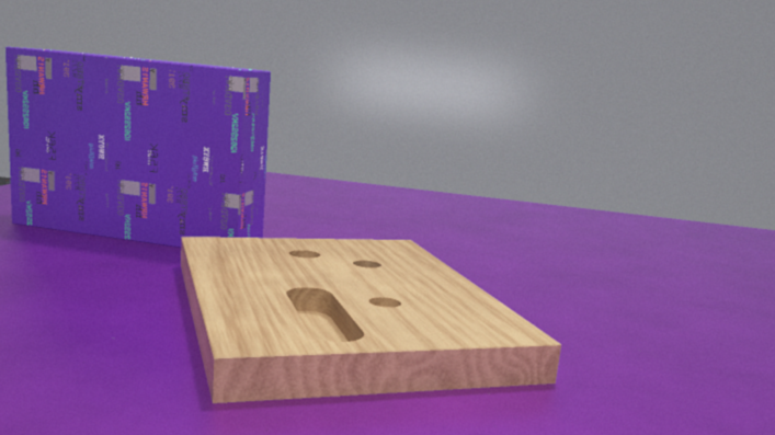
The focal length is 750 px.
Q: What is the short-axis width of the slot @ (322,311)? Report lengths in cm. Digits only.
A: 2.6
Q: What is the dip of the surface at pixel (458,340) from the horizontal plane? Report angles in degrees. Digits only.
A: 0
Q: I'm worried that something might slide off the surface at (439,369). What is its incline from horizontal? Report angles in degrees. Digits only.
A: 90
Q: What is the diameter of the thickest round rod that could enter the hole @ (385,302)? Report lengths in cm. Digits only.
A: 1.8
